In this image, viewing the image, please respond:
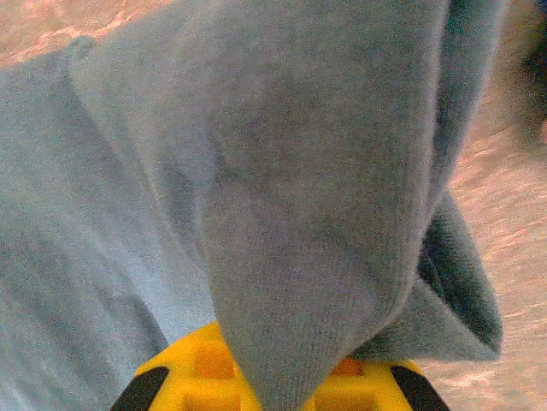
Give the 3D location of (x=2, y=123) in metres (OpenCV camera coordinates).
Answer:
(-0.154, -0.044, 0.185)

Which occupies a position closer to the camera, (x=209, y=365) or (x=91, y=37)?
(x=209, y=365)

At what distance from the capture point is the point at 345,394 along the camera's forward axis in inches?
2.29

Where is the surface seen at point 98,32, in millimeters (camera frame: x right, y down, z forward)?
(-98, -94, 182)

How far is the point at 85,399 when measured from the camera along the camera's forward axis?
0.20 meters

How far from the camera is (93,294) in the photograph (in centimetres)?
20.1

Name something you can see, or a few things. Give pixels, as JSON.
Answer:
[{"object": "blue cloth", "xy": [325, 214]}]

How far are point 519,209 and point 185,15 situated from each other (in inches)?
9.13

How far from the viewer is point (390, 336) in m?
0.07

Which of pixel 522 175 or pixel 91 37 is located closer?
pixel 91 37

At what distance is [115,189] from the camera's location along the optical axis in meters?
0.19

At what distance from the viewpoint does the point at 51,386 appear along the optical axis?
20.3cm

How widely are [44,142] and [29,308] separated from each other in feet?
0.32

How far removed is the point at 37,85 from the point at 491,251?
0.950 ft

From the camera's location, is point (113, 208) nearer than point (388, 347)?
No

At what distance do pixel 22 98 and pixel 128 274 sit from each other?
0.380ft

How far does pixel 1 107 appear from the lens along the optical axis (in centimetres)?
18.4

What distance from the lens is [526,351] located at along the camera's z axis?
0.725ft
